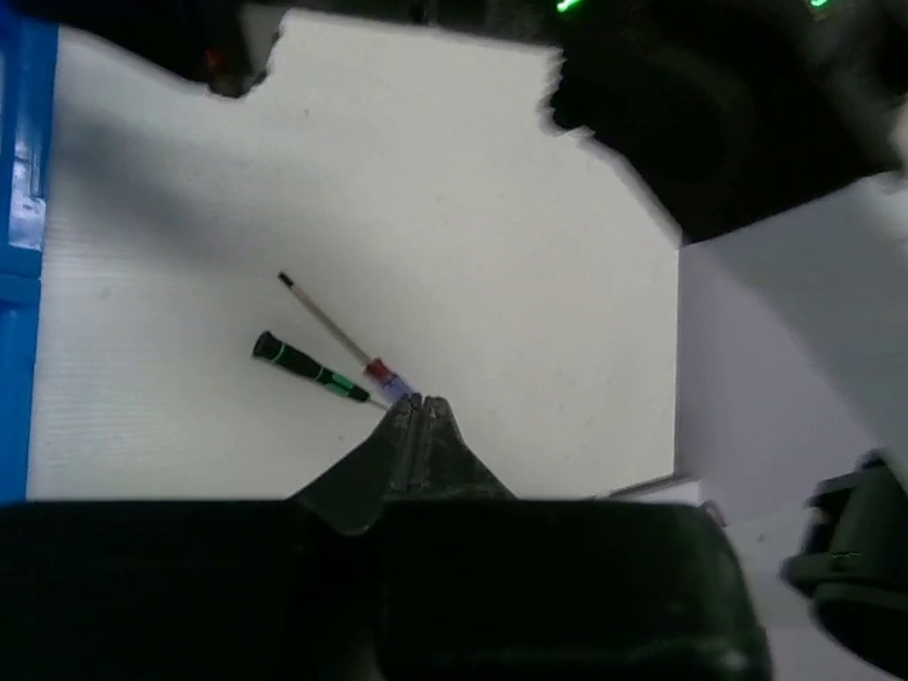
Input: Scanning the gripper right-to-left across the camera view, does it line up with the red-blue screwdriver near x=341, y=334 before or after crossing where it is now?
[A] before
[B] after
Output: [B]
Input: From the wrist camera's view, if the gripper slides right, is it moving away from or toward the green-black screwdriver near x=305, y=365?
[A] away from
[B] toward
Output: [A]
